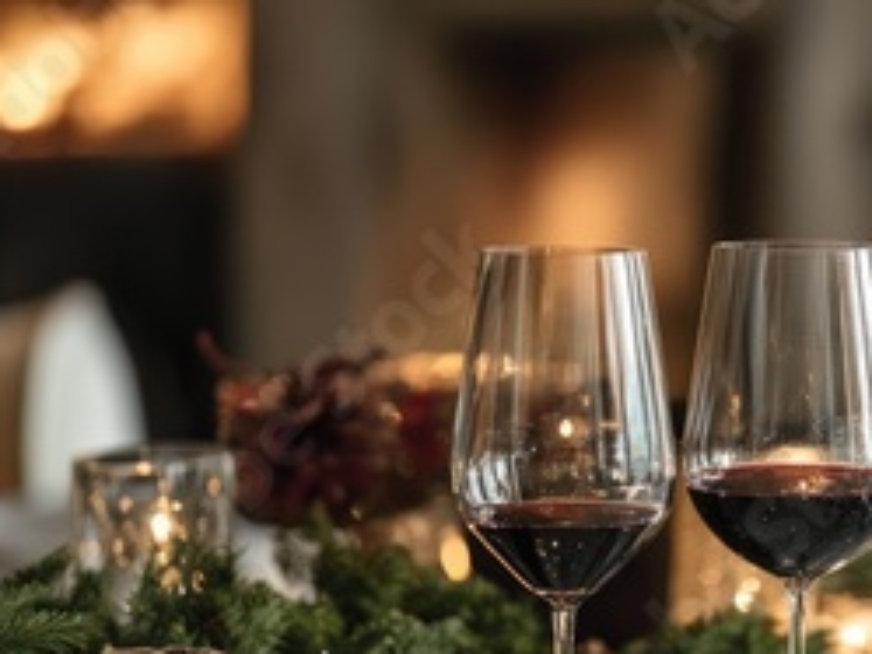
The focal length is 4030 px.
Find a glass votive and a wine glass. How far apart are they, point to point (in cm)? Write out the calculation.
Glass votive: pixel (148, 508), depth ~ 172.5 cm
Wine glass: pixel (565, 463), depth ~ 142.9 cm
Offset in the image plane ~ 19.6 cm
Depth offset = 172.5 - 142.9 = 29.6 cm
Distance = sqrt(offset in the image plane**2 + depth offset**2) = sqrt(19.6**2 + 29.6**2) = 35.5 cm
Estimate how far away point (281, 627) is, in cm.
155.8
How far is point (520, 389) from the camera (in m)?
1.413
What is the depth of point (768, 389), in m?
1.464
